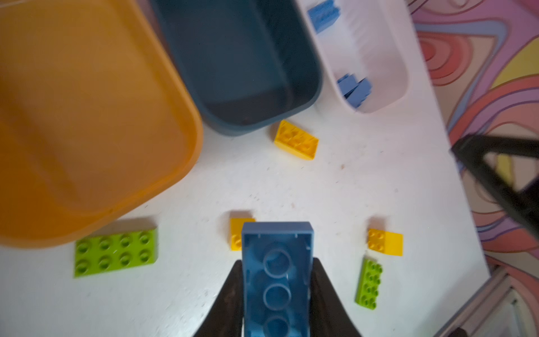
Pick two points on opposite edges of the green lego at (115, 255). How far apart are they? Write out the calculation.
True size ≈ 3.1 cm
Endpoints: (111, 235), (118, 269)
Apparent size = √((118 - 111)² + (269 - 235)²) = 35 px
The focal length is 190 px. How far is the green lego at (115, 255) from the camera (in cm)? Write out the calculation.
Depth = focal length × true size / apparent size = 190 × 3.1 / 35 = 16.8 cm
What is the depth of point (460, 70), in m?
0.440
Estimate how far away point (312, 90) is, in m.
0.245
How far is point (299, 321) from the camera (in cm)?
8.1
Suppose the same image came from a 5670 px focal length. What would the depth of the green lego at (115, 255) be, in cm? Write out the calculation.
Depth = focal length × true size / apparent size = 5670 × 3.1 / 35 = 502.2 cm
